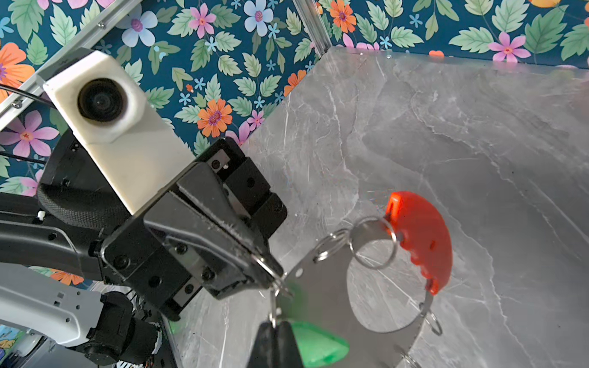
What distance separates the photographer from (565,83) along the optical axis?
0.440 meters

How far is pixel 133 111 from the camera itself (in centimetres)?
13.7

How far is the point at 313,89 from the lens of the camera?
74.0cm

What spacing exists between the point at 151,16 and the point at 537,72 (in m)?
0.727

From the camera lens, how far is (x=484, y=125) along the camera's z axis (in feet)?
1.524

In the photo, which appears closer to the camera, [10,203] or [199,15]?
[10,203]

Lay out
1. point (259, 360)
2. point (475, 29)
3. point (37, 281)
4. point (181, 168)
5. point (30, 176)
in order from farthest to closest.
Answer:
point (30, 176), point (475, 29), point (37, 281), point (181, 168), point (259, 360)

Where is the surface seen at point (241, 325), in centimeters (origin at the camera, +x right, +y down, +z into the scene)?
(-8.8, 21.5, 47.0)

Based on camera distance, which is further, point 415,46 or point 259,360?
point 415,46

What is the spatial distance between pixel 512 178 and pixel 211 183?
0.417 m

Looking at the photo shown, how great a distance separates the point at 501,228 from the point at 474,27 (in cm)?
35.1

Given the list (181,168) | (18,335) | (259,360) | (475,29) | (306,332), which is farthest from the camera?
(18,335)

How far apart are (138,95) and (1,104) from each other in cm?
59.0

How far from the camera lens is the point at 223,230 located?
4.98 inches

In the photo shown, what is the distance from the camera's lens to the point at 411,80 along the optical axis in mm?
591

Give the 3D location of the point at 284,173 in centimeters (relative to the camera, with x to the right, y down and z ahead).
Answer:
(-2.4, -2.3, 62.0)

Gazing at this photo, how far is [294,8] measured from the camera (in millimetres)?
781

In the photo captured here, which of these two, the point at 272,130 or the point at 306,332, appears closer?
the point at 306,332

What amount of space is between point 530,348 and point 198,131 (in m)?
0.724

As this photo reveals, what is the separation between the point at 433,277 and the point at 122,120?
6.68 inches

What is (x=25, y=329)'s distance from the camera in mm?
355

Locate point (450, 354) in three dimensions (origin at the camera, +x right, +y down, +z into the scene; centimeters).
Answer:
(16.7, 17.4, 33.4)

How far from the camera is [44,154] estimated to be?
57.6cm
